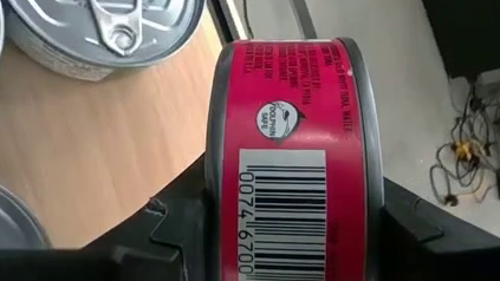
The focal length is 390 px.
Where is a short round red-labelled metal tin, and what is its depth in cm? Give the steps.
Pixel: (294, 162)
Opposite edges: (207, 179), (382, 179)
Size in the image = 382 − 207 = 175 px
Actual size ≈ 3.4 cm
Depth = focal length × actual size ÷ size in the image = 390 × 3.4 ÷ 175 = 7.6 cm
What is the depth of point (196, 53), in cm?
20.8
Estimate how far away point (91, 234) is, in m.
0.162
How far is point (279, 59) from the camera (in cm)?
8.8
